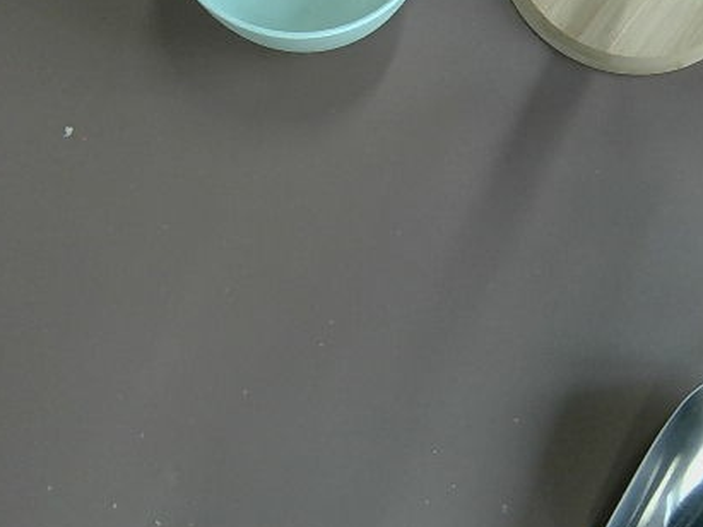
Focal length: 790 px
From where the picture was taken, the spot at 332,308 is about 40.8 cm away.
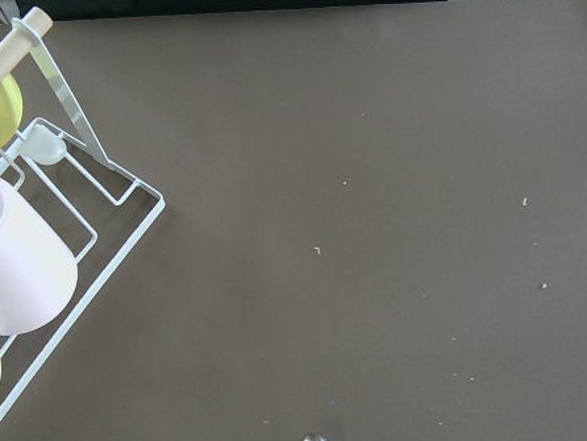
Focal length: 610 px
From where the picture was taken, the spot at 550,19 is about 58.8 cm away.
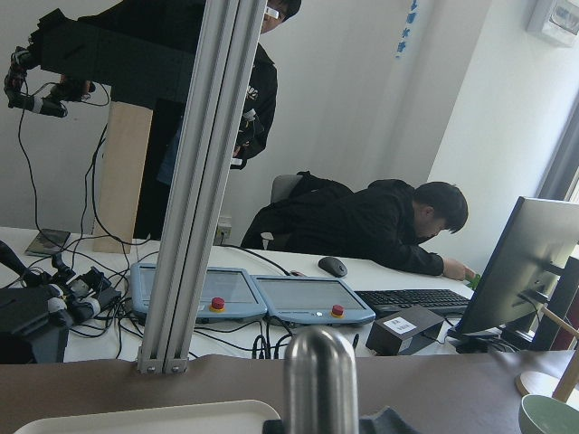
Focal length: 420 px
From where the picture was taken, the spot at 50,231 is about 113.8 cm away.
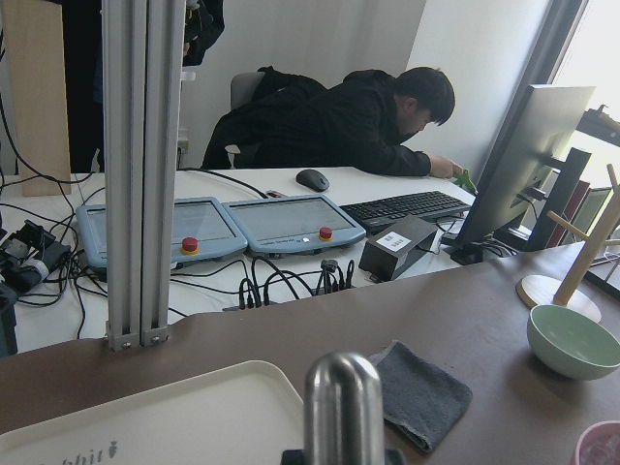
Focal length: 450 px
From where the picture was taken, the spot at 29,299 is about 71.5 cm away.
